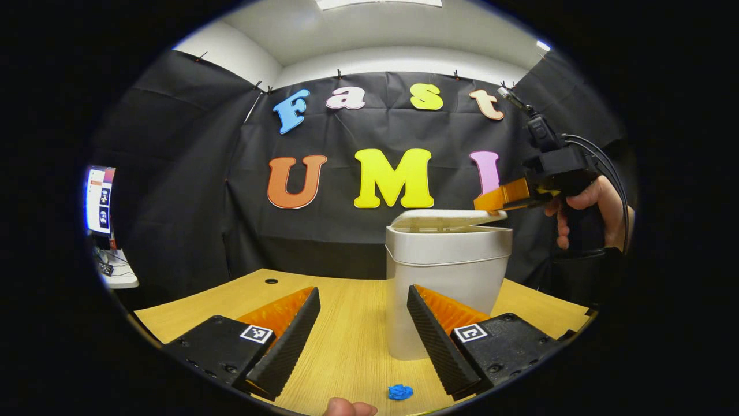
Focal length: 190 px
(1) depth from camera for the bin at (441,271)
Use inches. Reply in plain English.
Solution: The bin at (441,271) sits 7.9 in from the camera.
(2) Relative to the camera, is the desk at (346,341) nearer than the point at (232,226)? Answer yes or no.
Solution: yes
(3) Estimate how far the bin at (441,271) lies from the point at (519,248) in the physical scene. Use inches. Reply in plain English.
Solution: The bin at (441,271) lies at a distance from the point at (519,248) of about 30.6 in.
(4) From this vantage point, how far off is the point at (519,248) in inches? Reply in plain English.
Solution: From where the picture was taken, the point at (519,248) is about 25.2 in away.
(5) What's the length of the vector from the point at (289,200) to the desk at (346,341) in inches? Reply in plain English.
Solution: Between the point at (289,200) and the desk at (346,341), the distance is 26.4 in.
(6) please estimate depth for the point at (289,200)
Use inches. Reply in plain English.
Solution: The depth of the point at (289,200) is 30.2 in.
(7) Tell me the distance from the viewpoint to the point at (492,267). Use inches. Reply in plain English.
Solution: The point at (492,267) appears at a camera distance of 7.9 in.
